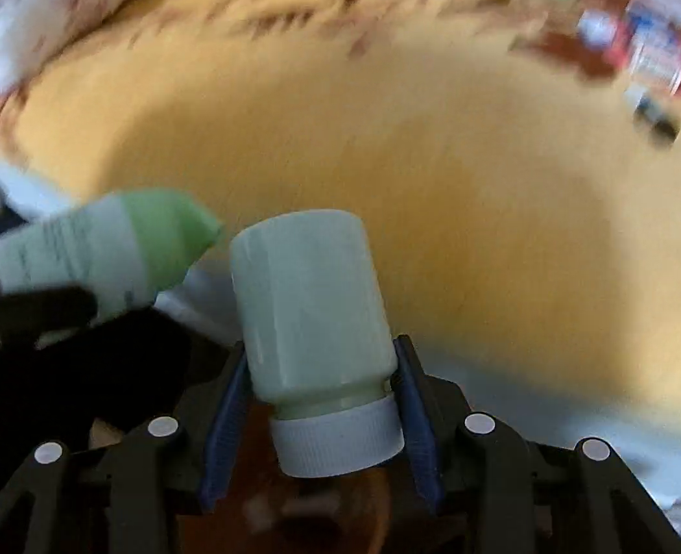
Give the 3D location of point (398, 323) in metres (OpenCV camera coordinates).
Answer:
(0.024, 0.019, 0.166)

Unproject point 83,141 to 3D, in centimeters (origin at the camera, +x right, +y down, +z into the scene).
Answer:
(-17.9, -9.2, 22.4)

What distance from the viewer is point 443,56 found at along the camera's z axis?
0.836ft

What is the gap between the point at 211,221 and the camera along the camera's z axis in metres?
0.15

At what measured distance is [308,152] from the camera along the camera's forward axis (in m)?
0.18

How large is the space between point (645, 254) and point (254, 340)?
0.16 metres

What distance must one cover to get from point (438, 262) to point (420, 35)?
0.744 ft

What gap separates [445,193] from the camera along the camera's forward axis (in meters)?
0.16

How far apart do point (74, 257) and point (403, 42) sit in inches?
10.78

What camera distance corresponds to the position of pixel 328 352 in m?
0.10

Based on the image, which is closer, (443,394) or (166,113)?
(443,394)

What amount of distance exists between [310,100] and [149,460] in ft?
0.61

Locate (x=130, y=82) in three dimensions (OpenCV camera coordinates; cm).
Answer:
(-15.7, -14.4, 24.3)

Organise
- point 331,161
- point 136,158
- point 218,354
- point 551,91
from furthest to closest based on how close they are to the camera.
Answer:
point 218,354
point 551,91
point 136,158
point 331,161

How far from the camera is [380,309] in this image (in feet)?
0.34

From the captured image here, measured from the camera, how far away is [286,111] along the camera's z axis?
19.5 centimetres

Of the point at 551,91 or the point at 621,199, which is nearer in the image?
the point at 621,199

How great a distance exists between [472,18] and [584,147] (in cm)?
19.5

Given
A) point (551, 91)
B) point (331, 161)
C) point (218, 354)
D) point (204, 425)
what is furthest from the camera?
point (218, 354)

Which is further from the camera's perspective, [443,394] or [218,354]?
[218,354]

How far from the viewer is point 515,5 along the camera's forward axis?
29.5 centimetres

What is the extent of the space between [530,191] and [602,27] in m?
0.27

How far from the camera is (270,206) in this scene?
0.18 m
